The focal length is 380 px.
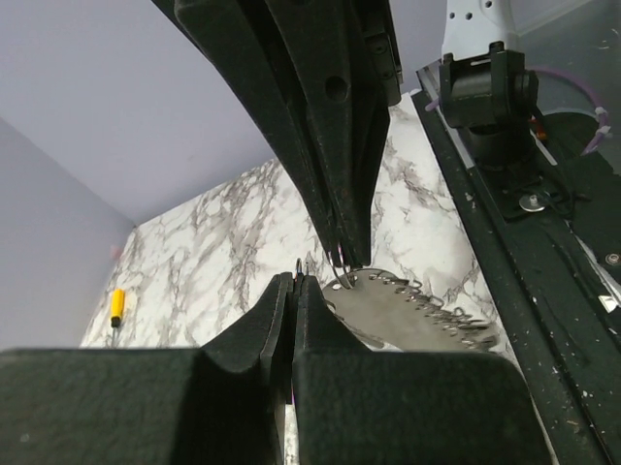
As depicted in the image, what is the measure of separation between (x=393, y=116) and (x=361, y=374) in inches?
26.69

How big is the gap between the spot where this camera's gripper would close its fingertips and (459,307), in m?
0.286

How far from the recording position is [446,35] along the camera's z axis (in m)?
0.377

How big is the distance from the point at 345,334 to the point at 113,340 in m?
0.699

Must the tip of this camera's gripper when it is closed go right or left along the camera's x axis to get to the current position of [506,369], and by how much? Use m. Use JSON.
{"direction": "right", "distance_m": 0.024}

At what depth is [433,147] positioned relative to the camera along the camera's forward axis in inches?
21.97

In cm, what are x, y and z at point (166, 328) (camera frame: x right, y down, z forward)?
(-23.6, 14.7, 60.7)

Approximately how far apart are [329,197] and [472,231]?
1.083 ft

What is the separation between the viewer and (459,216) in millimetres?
459

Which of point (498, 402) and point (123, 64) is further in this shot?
point (123, 64)

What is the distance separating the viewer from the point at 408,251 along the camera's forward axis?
1.516 ft

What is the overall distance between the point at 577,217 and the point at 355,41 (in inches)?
13.76

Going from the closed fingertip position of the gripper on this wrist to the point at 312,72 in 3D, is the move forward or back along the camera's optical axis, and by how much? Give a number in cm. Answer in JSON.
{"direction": "back", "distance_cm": 2.5}

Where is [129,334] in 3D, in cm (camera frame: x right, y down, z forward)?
(-31.7, 16.8, 65.1)

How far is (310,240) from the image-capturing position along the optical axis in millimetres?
564

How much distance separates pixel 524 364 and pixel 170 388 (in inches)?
14.43

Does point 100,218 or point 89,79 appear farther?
point 100,218

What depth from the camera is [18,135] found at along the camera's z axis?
2.483 ft

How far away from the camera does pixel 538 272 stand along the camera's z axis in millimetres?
368

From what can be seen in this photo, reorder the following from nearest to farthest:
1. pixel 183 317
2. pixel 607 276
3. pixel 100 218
pixel 607 276 < pixel 183 317 < pixel 100 218

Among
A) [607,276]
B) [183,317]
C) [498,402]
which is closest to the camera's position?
[498,402]

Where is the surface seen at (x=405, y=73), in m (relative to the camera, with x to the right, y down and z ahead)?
(0.169, -0.305, 0.701)

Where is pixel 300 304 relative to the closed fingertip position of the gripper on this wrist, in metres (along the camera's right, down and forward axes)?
(0.003, 0.001, -0.040)

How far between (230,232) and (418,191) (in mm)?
346

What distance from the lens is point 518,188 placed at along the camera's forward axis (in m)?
0.429

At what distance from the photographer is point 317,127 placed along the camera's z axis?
138 mm
